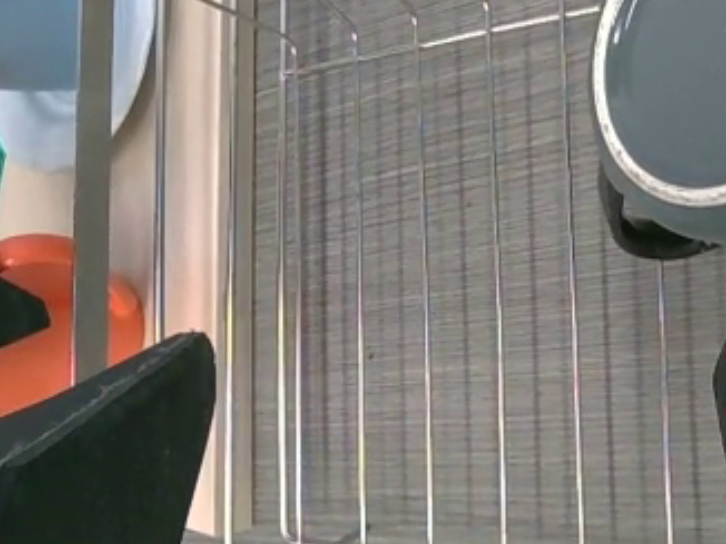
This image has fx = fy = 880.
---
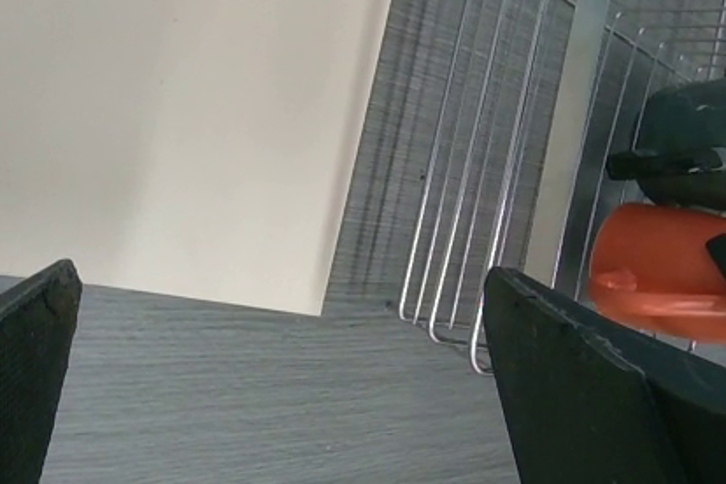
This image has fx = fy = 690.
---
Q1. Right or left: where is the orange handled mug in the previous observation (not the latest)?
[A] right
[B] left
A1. B

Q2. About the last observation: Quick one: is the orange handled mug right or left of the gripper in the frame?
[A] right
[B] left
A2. A

